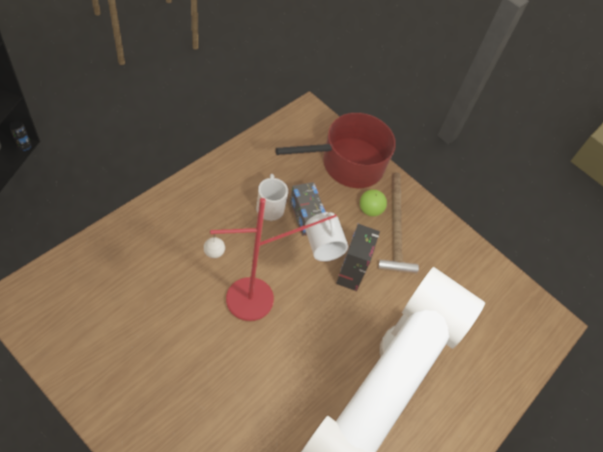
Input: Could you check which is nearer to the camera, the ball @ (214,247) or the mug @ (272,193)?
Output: Going with the ball.
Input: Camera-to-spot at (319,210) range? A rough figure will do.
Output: I'd say 162 cm.
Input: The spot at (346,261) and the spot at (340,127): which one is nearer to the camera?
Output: Should be the spot at (346,261).
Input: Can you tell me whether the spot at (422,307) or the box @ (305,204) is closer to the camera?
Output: The closer one is the spot at (422,307).
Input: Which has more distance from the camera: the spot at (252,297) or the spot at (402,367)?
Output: The spot at (252,297), it's more distant.
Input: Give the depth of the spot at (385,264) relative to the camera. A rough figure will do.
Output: The camera is 161 cm from the spot at (385,264).
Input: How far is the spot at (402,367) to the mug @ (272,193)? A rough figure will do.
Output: approx 81 cm
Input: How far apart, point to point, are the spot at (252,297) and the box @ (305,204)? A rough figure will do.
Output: Roughly 29 cm.
